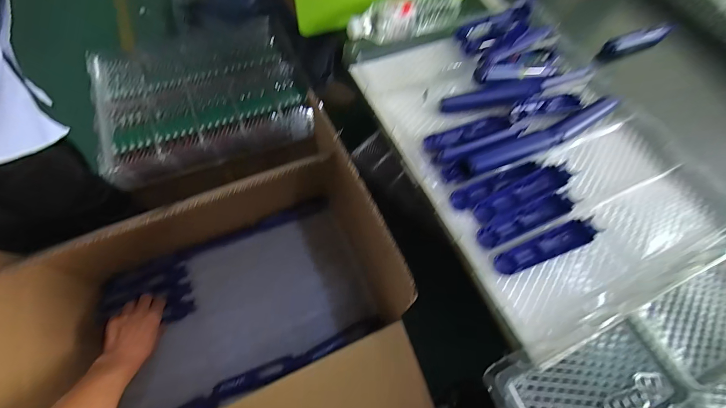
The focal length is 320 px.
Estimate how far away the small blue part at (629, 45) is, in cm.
69.6
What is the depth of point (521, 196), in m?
0.468
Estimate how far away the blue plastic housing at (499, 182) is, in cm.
47.9
